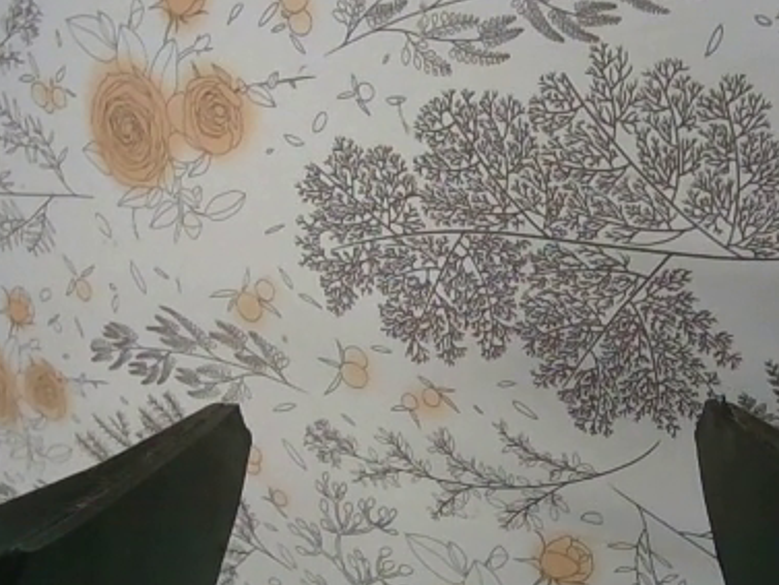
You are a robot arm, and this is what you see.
the flowery table cover at <461, 141> left/right from fingers ... Left 4 mm
fingertip advance needed to reach the flowery table cover at <461, 141> ... 106 mm
